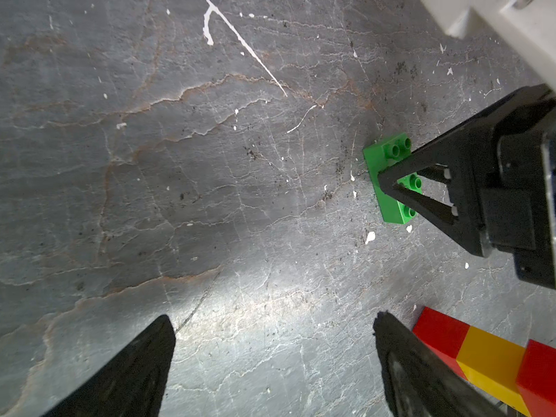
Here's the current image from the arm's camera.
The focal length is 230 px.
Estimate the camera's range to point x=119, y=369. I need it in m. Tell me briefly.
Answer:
From the viewpoint of this photo, point x=119, y=369 is 0.07 meters away.
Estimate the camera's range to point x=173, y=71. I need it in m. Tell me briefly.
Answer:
From the viewpoint of this photo, point x=173, y=71 is 0.13 meters away.
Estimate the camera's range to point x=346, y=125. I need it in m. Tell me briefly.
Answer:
From the viewpoint of this photo, point x=346, y=125 is 0.18 meters away.
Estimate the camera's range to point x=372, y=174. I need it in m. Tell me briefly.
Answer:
From the viewpoint of this photo, point x=372, y=174 is 0.19 meters away.
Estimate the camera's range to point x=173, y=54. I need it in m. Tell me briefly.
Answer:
From the viewpoint of this photo, point x=173, y=54 is 0.12 meters away.
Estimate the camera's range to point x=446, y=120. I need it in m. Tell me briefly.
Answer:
From the viewpoint of this photo, point x=446, y=120 is 0.24 meters away.
